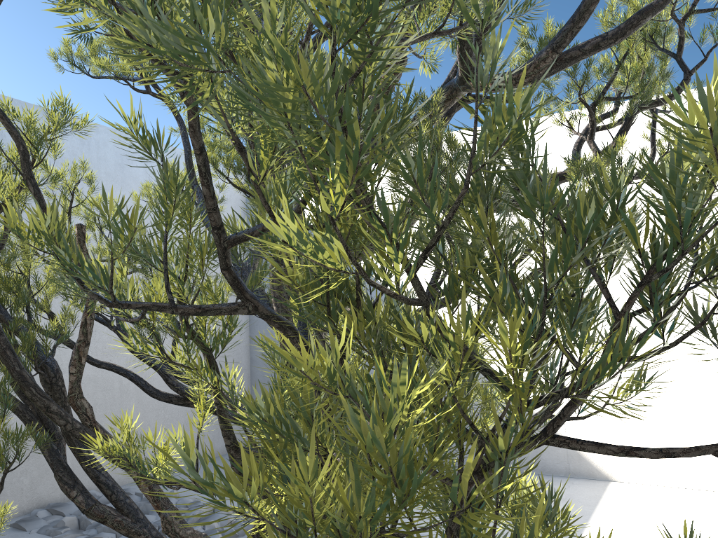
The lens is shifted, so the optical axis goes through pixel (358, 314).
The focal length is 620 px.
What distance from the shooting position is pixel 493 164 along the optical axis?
0.33 meters

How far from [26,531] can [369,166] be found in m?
4.28

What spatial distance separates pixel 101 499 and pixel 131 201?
2.26 m

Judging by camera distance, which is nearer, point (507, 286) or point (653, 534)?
point (507, 286)

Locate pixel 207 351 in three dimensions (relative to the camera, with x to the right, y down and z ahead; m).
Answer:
(-0.14, 0.04, 0.59)

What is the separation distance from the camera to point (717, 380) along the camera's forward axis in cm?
420

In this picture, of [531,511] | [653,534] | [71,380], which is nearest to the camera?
[531,511]

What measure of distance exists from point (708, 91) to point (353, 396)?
20cm

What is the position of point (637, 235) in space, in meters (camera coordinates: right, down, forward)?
(0.13, -0.04, 0.29)

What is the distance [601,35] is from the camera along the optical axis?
4.08ft

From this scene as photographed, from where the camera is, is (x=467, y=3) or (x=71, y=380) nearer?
(x=467, y=3)

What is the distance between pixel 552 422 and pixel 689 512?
4126 millimetres

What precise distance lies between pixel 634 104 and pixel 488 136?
5.16ft

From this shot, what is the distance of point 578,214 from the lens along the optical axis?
286 millimetres

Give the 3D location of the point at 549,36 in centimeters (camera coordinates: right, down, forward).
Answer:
(52, -75, 168)

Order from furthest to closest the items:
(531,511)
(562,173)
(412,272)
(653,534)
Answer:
(653,534)
(562,173)
(531,511)
(412,272)

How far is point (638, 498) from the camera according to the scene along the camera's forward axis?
4.10 m

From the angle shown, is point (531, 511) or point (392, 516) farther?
point (531, 511)

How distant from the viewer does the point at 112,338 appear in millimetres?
4727

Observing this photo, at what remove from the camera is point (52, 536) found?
3.68 m

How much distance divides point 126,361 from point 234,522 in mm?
1727

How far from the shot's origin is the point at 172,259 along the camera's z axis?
64cm

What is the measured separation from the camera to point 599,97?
170 cm
